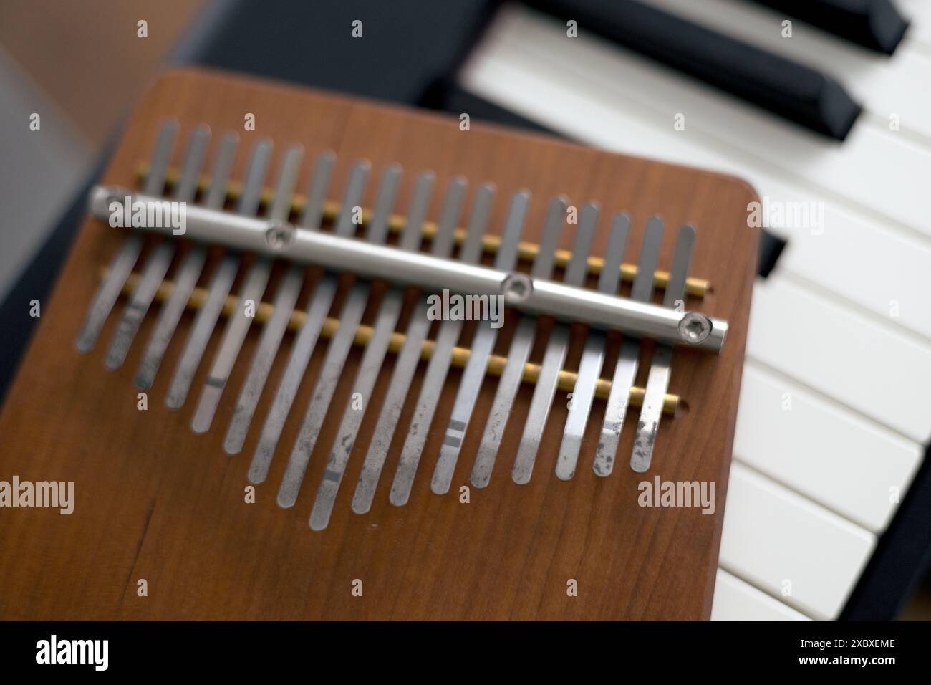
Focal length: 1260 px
How far does the camera sit from the metal tine at pixel (374, 356) in cm?
25.7 cm
What distance separates the white piano key at pixel (823, 449) from the camera in cm?
26.7 cm
Could you work out the distance between the black piano key at pixel (501, 115) and the metal tine at pixel (374, 356) in cm?
7.8 cm
I need to know: is the black piano key at pixel (501, 115) nearer the camera than the silver bridge bar is?
no
Between point (887, 512) and the white piano key at pixel (823, 449), how far is it in cm?
1.8 cm
What is the distance between the camera and point (371, 380) in cm?
25.6 cm
